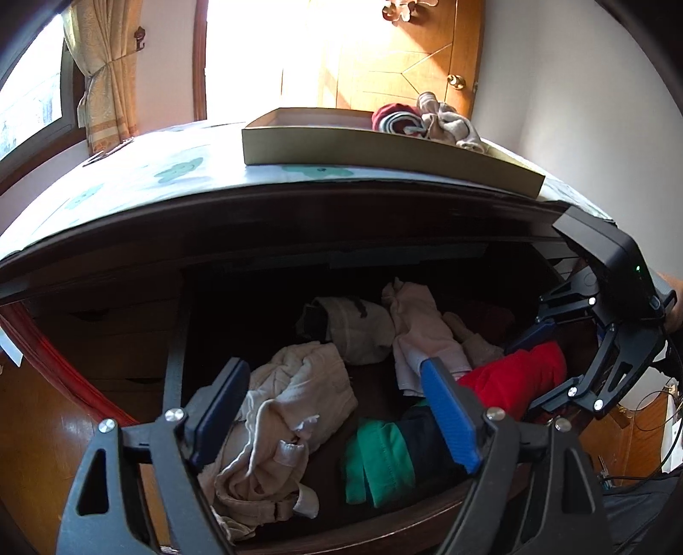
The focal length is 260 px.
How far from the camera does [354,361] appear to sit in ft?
0.662

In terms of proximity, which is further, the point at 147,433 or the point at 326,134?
the point at 326,134

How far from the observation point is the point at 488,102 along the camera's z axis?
0.663 metres

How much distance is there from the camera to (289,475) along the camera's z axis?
106 mm

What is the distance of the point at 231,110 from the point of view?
3.101ft

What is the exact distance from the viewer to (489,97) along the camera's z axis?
2.127 feet

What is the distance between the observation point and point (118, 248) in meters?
0.129

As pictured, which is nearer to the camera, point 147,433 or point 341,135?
point 147,433

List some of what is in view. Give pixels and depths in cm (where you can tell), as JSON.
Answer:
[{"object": "shallow cardboard box", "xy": [384, 149], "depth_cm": 16.7}, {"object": "wooden drawer", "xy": [384, 527]}]

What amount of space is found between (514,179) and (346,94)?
130.0 cm

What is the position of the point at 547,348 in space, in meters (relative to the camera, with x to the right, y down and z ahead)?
(0.151, 0.040, 0.135)

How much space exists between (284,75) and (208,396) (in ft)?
4.663

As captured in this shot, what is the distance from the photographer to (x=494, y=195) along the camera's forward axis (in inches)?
7.25

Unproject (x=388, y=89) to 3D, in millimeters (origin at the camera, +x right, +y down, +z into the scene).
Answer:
(253, -925, 909)

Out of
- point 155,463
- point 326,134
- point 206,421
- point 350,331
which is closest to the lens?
point 155,463

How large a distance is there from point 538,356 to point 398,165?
0.172 m

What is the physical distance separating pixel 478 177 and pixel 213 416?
24.5 cm

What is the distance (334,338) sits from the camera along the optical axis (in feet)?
0.647
